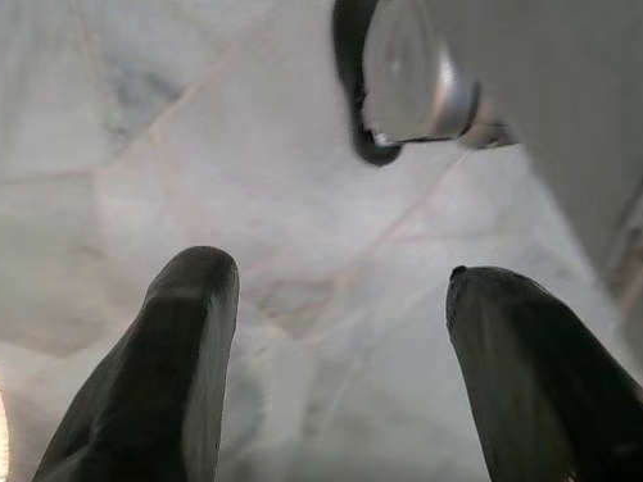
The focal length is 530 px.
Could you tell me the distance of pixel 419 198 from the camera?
652mm

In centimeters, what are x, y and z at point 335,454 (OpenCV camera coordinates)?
(2.0, 33.0, 82.4)

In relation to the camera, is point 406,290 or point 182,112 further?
point 406,290

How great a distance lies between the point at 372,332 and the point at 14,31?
0.568 m

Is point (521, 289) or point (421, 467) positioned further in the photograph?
point (421, 467)

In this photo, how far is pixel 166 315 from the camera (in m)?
0.071

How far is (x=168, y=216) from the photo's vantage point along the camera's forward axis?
63.9 centimetres

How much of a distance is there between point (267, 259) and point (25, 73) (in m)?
0.353

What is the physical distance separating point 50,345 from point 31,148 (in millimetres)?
277

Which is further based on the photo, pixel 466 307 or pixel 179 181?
pixel 179 181

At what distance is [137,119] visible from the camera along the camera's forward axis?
0.590 metres

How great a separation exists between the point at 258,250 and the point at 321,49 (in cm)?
25.7

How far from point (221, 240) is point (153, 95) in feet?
0.629

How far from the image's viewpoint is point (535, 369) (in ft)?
0.234

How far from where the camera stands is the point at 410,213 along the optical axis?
65.8 cm

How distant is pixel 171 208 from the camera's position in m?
0.635

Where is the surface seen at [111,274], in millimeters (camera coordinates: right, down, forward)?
(-271, 44, 664)

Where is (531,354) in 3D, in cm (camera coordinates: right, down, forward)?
(2.9, 1.5, 7.3)

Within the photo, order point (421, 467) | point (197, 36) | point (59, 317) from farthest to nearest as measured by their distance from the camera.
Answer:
point (421, 467) > point (59, 317) > point (197, 36)

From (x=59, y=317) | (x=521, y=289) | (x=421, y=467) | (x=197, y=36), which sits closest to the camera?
(x=521, y=289)

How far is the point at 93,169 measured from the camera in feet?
1.998

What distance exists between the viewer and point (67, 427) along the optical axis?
0.195 ft

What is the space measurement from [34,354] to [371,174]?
1.720 ft
